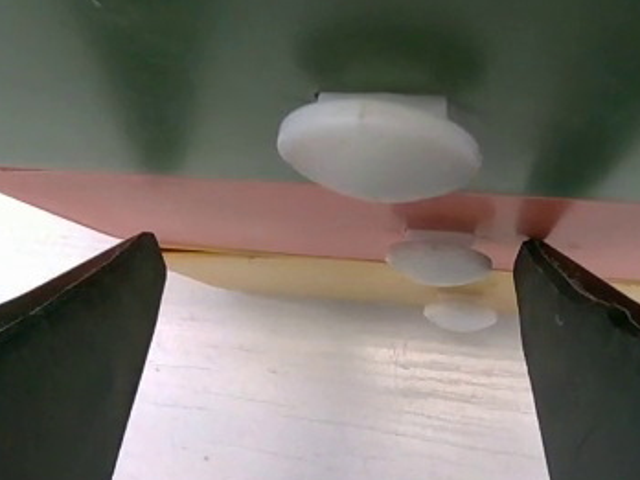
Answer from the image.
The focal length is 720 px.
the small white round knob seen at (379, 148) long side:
22 millimetres
